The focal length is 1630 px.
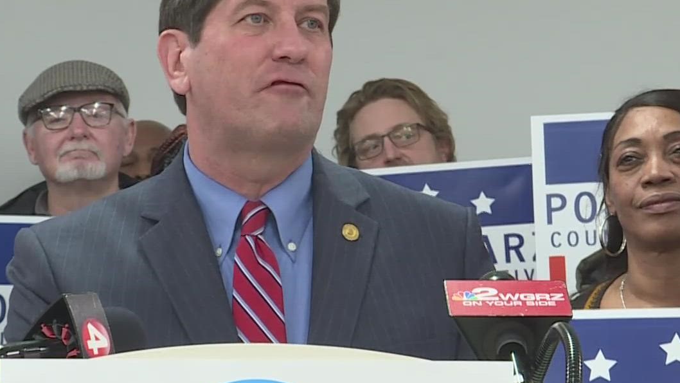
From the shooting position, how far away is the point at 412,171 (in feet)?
16.1

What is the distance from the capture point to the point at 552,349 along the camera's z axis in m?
1.72

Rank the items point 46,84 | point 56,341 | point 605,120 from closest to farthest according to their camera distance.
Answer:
point 56,341 → point 605,120 → point 46,84

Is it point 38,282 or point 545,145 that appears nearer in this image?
point 38,282

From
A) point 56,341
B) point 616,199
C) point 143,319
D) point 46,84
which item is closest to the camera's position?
point 56,341

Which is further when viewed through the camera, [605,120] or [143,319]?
[605,120]

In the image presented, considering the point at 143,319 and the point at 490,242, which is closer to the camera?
the point at 143,319

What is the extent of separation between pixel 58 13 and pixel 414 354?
16.6ft

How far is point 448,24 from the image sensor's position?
7433mm

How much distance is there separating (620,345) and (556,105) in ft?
13.5

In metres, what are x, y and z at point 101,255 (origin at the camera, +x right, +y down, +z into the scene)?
(-0.36, 0.10, 2.45)

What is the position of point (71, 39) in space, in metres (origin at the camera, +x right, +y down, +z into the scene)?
(-1.19, -0.67, 7.18)

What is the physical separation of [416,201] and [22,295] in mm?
632

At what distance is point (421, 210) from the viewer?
2.57 m

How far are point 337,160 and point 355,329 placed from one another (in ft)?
11.5

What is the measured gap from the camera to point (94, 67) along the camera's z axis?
557cm

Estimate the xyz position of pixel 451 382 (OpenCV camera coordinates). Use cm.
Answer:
(10, 18, 153)

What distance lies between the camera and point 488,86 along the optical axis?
7.40 metres

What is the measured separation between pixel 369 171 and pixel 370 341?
9.32 feet

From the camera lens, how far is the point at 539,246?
4547 millimetres

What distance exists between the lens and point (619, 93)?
7361 millimetres

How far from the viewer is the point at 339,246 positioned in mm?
2460

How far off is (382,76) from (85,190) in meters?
2.34
